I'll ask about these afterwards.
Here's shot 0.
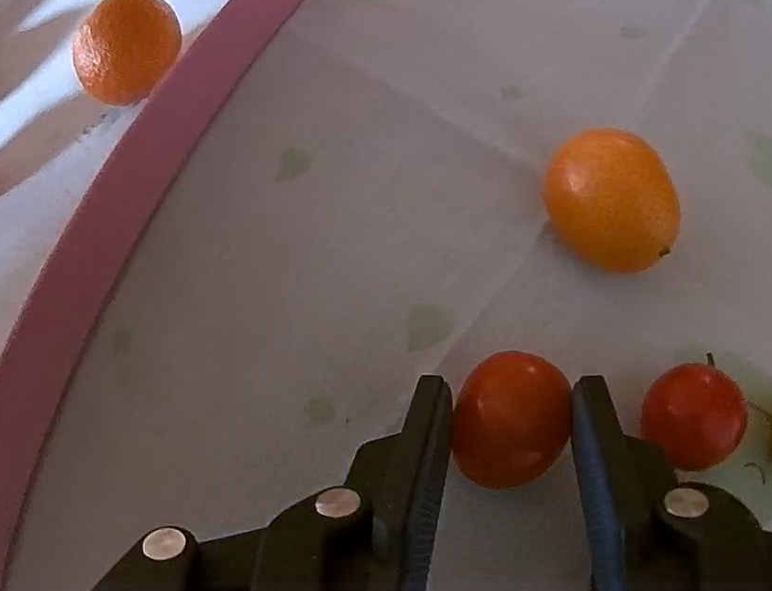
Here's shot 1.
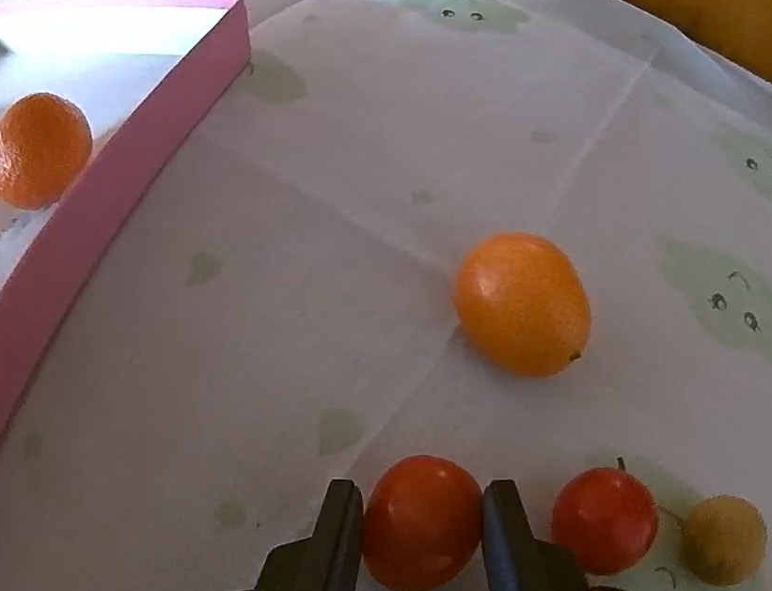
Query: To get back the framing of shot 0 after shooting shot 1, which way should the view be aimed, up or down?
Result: down
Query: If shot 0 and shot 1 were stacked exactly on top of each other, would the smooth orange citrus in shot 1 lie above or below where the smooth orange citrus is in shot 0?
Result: below
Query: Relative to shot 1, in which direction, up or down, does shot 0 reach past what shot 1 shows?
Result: down
